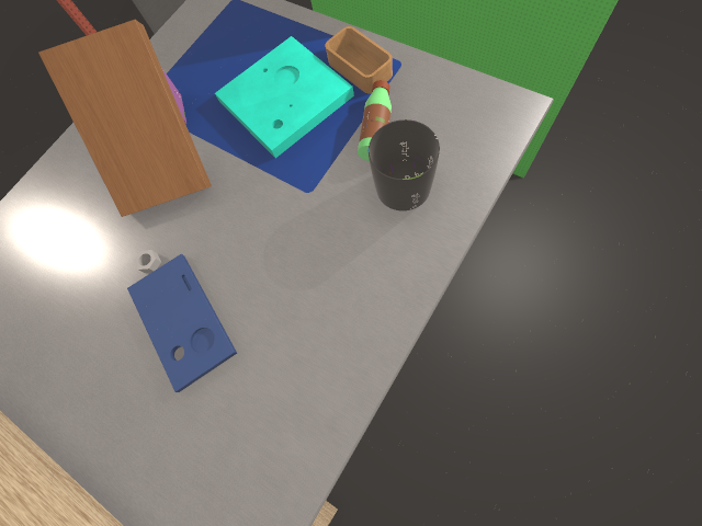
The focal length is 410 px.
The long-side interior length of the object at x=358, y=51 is 11cm.
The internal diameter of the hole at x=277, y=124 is 2cm.
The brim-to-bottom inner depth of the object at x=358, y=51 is 3cm.
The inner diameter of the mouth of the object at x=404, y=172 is 9cm.
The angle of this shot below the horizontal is 69°.
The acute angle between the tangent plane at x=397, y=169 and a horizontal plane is 0°.
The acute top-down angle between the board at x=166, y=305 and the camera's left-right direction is 56°.
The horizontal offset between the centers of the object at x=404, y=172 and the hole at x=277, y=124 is 24cm.
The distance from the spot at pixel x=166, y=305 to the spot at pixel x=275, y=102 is 39cm.
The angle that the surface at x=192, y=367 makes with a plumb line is 90°.
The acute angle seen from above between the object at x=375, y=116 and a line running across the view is 82°.
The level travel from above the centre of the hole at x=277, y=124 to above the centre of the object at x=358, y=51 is 19cm.
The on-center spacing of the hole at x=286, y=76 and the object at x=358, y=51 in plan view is 13cm.
